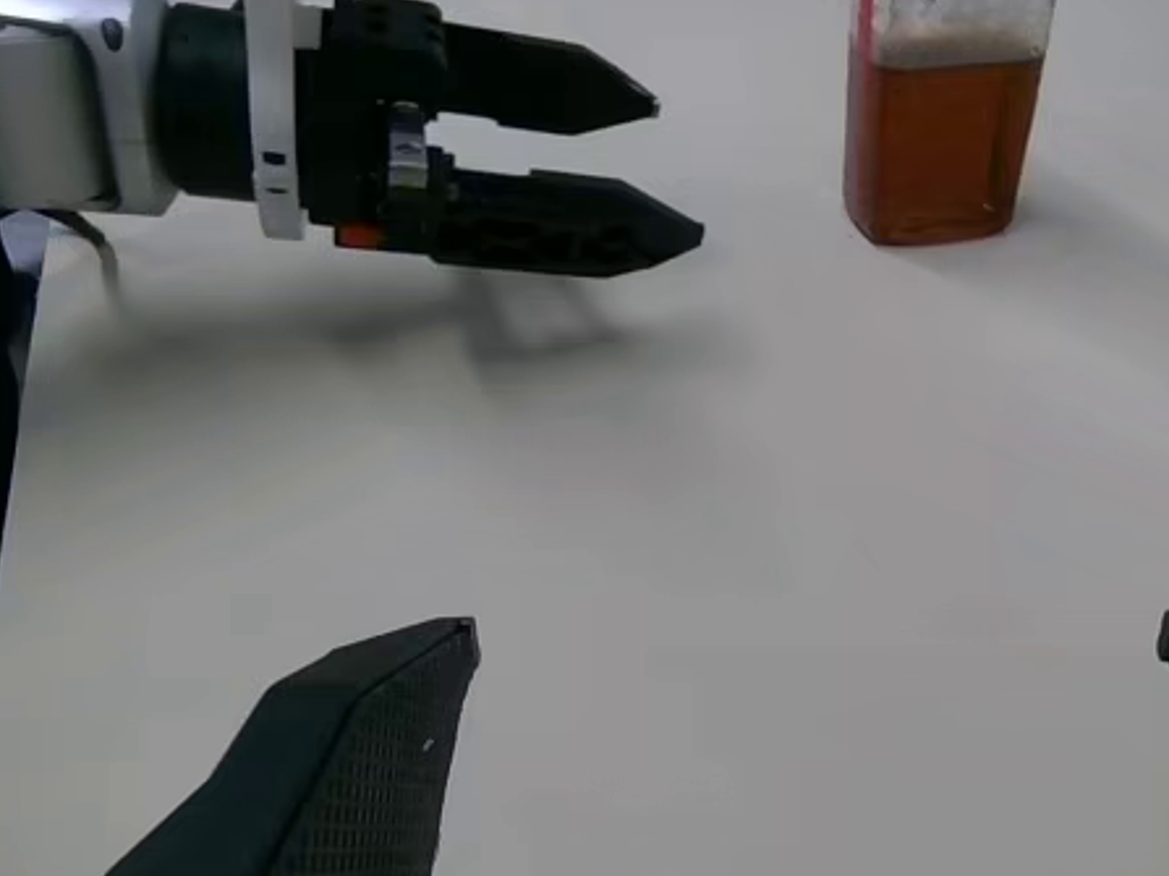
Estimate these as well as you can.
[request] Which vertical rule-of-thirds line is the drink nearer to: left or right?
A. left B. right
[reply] B
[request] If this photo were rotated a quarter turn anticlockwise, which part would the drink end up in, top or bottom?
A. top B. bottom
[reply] A
